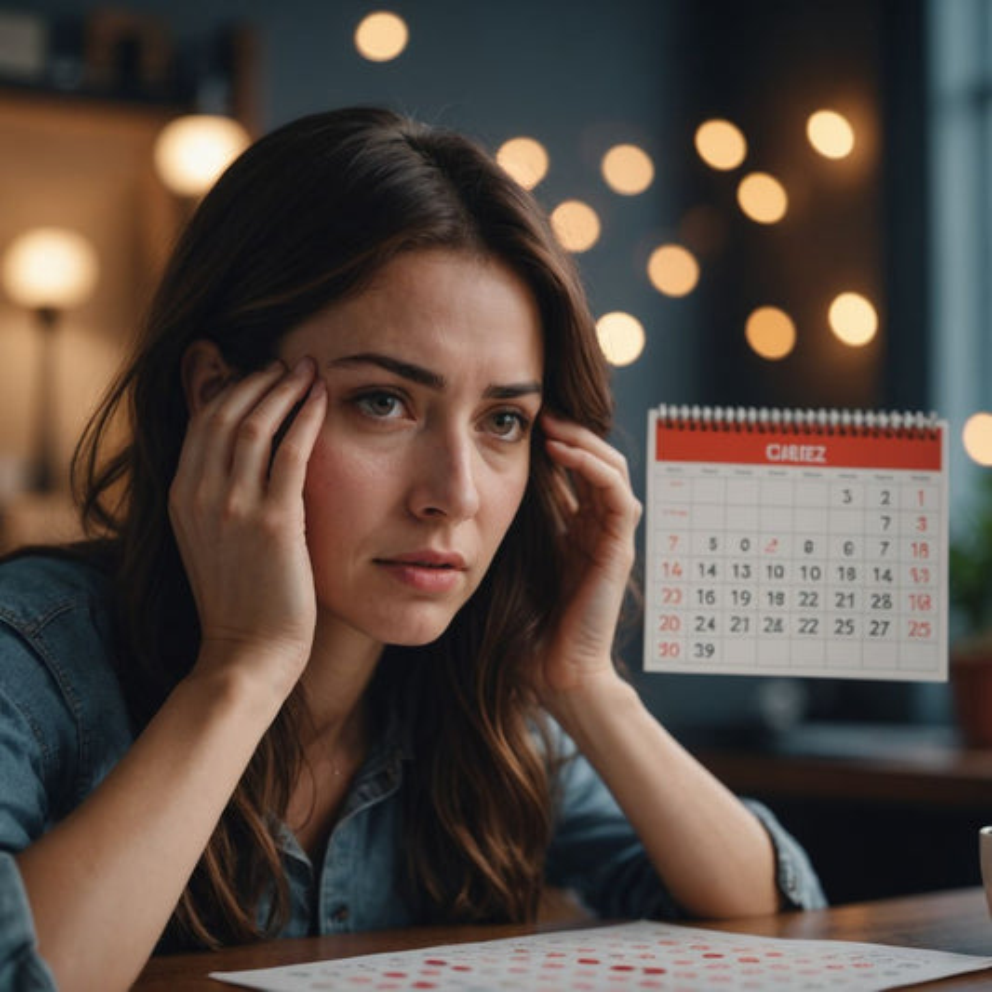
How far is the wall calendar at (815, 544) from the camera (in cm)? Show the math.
Edge pixels: (645, 544), (948, 544)
Real span ~ 26.6 cm
Span in the image = 948 - 645 = 303 px
Focal length ~ 1460 px
Distance = focal length * real span / span in the image = 1460 * 26.6 / 303 = 128.2 cm
